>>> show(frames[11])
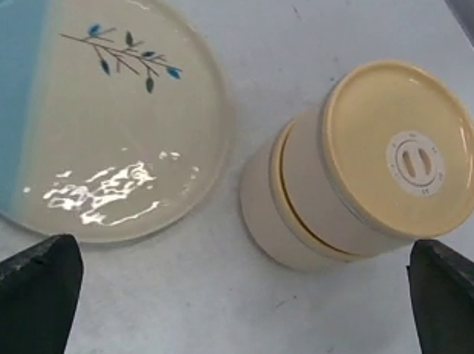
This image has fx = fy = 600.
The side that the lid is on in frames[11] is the right.
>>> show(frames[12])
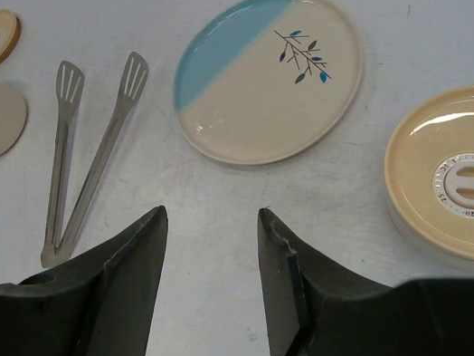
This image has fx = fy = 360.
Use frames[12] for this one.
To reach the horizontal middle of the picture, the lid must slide left.
